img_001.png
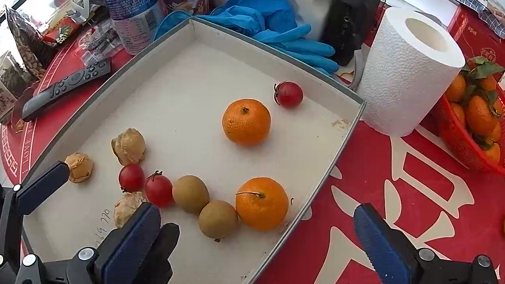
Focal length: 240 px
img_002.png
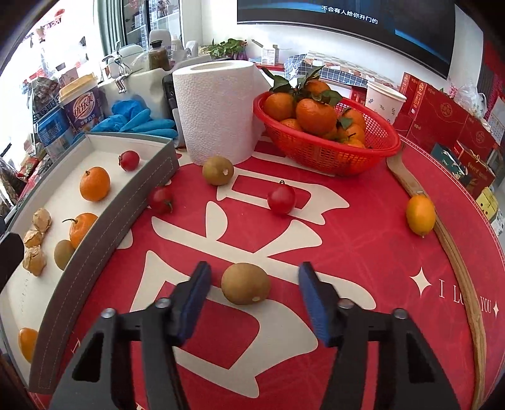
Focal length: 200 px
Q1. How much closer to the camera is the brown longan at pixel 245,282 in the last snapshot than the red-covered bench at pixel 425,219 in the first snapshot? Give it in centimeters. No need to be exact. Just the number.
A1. 6

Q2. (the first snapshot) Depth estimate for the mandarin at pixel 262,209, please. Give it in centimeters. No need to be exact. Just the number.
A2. 14

